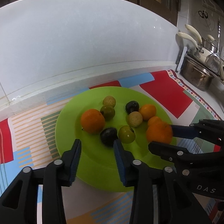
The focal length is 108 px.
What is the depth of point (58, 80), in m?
0.217
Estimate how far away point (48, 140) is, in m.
0.172
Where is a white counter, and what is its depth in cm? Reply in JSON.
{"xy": [32, 99], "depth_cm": 19.7}
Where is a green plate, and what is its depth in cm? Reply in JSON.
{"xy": [67, 124], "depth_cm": 17.9}
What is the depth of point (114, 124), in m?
0.196
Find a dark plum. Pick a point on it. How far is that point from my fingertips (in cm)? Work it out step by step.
Where the fingertips would meet: at (97, 142), depth ≈ 13.1 cm
Dark plum: at (109, 136), depth ≈ 15.2 cm
Forward = object depth - fingertip depth = 15.2 - 13.1 = 2.1 cm
Right of the fingertips ≈ 1.7 cm
Down from the fingertips ≈ -0.3 cm
Total distance = sqrt(forward^2 + right^2 + down^2) = sqrt(2.1^2 + 1.7^2 + (-0.3)^2) = 2.7 cm
